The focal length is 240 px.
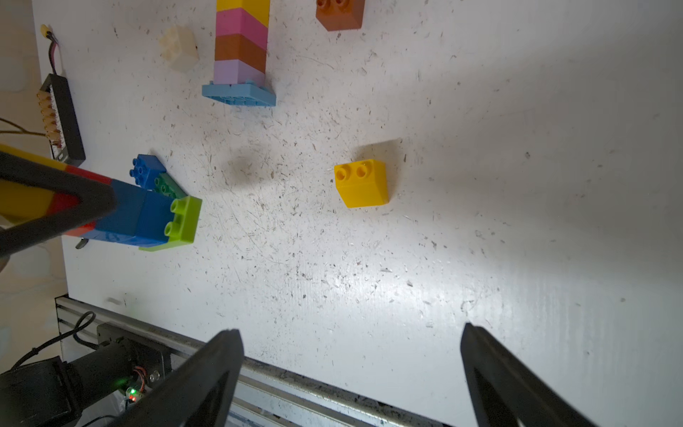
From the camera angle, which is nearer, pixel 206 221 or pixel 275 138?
pixel 275 138

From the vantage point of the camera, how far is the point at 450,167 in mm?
175

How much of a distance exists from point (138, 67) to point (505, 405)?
475 millimetres

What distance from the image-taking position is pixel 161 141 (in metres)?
0.31

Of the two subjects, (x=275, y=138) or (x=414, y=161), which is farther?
(x=275, y=138)

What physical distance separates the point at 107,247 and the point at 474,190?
1.733ft

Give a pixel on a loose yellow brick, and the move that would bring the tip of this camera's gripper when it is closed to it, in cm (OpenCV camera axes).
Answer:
(361, 182), offset (1.1, -6.8, 7.6)

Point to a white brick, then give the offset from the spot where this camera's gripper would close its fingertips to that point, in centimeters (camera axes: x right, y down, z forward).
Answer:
(178, 48), offset (-18.7, -21.6, 16.9)

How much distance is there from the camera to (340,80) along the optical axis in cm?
20.5

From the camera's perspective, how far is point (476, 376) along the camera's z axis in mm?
85

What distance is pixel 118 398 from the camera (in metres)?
0.37

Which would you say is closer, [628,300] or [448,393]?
[628,300]

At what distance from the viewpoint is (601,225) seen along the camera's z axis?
0.471 ft

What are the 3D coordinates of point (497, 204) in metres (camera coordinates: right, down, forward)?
(0.104, -0.003, 0.165)

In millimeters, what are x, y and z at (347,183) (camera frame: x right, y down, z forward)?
(1, -17, 175)

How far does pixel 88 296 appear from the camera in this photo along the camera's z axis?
42.4 cm

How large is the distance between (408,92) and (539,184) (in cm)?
10.7

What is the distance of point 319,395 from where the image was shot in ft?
0.77

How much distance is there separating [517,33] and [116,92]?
49.3 cm
